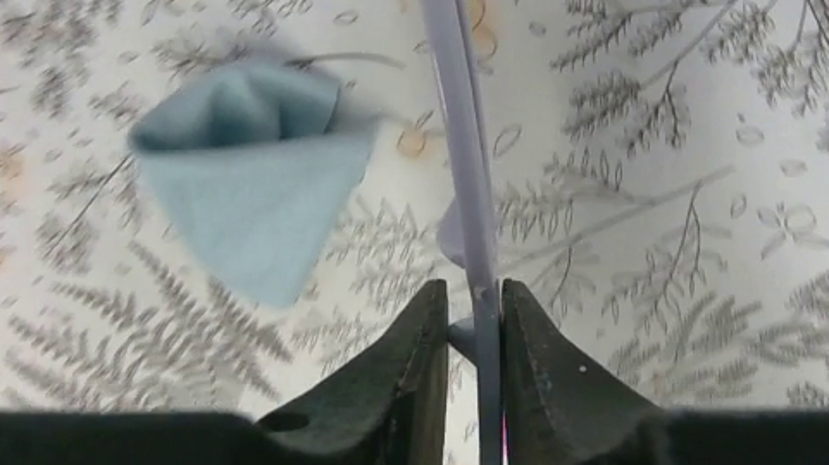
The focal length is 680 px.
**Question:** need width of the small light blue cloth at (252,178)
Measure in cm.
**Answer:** Just about 5.8cm.

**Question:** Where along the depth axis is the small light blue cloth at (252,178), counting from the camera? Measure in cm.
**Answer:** 19.6cm or so.

